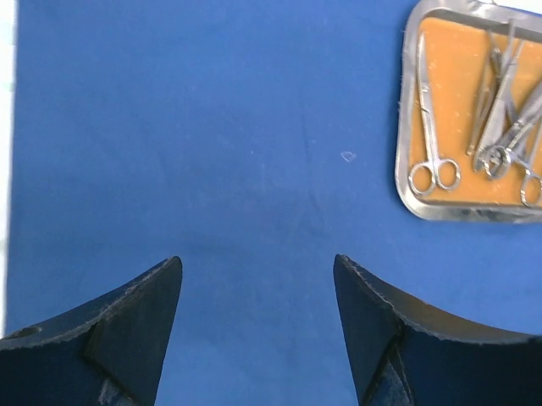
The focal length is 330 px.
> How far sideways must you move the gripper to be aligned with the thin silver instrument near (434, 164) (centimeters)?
Right 14.5 centimeters
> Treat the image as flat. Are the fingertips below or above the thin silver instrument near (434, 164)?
Below
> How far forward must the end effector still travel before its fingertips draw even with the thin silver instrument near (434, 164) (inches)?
5.3 inches
